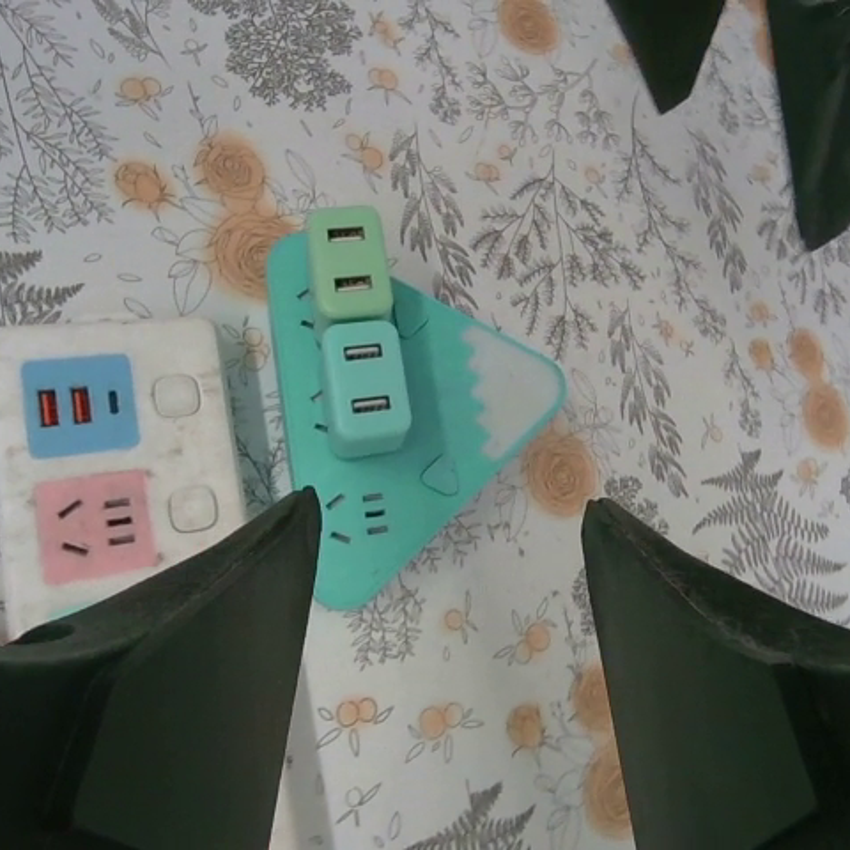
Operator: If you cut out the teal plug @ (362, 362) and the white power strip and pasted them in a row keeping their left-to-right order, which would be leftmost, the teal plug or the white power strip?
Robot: the white power strip
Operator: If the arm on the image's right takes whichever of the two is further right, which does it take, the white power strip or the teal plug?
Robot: the teal plug
